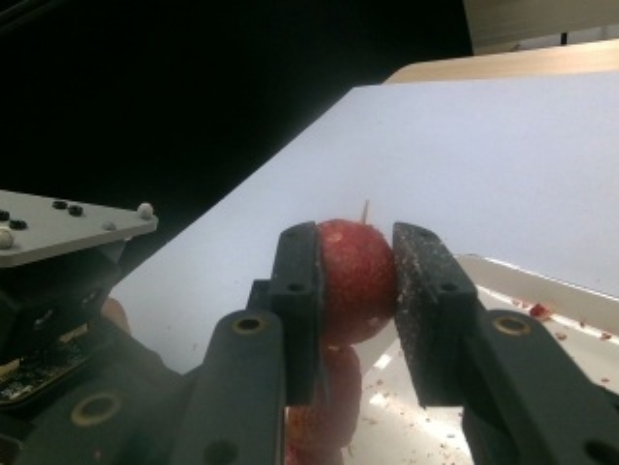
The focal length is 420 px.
> If you stretched a string from the spot at [589, 332] straight to the spot at [68, 217], how long would it be?
0.221 m
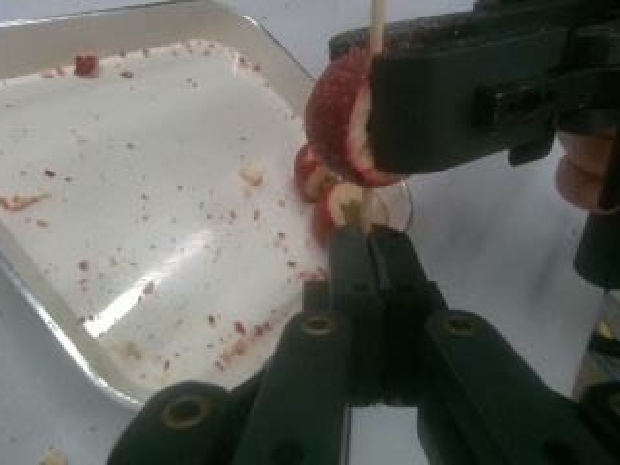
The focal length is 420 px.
> If you stretched a string from the spot at [343, 279] straight to the spot at [347, 82], how long would it be?
0.039 m
